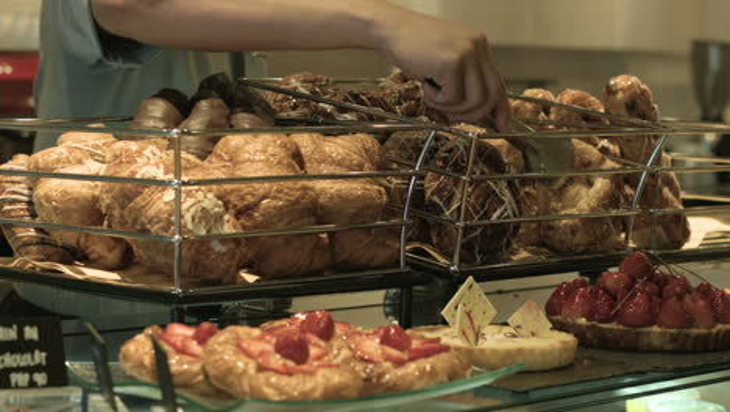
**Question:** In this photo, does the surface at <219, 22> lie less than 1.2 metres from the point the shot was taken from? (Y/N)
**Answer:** N.

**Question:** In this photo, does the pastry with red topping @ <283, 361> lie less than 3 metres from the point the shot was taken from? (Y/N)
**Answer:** Y.

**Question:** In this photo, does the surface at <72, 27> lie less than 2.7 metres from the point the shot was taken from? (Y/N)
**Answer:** Y.

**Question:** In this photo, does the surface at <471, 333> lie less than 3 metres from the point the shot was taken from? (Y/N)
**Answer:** Y.

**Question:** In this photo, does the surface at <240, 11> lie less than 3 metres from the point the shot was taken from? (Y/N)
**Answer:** Y.

